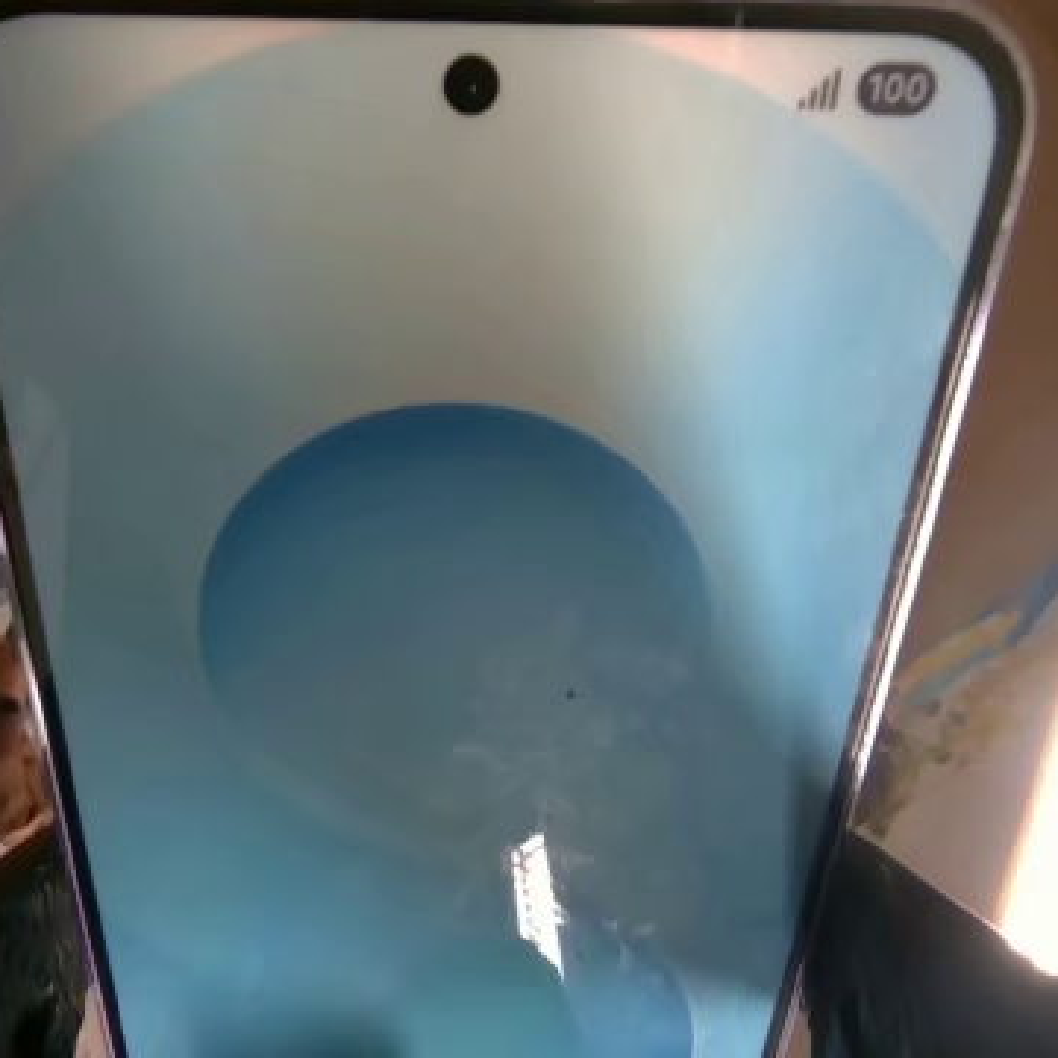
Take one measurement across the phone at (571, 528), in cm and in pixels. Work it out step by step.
Real span ≈ 7.2 cm
Opposite edges: (1, 528), (921, 528)
Apparent span = 921 - 1 = 920 px
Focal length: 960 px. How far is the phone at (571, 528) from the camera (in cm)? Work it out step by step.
Depth = focal length · real span / apparent span = 960 · 7.2 / 920 = 7.5 cm
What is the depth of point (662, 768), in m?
0.082
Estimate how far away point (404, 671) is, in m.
0.080
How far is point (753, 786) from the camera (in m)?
0.082
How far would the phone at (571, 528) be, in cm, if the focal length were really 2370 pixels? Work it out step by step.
Depth = focal length · real span / apparent span = 2370 · 7.2 / 920 = 18.5 cm
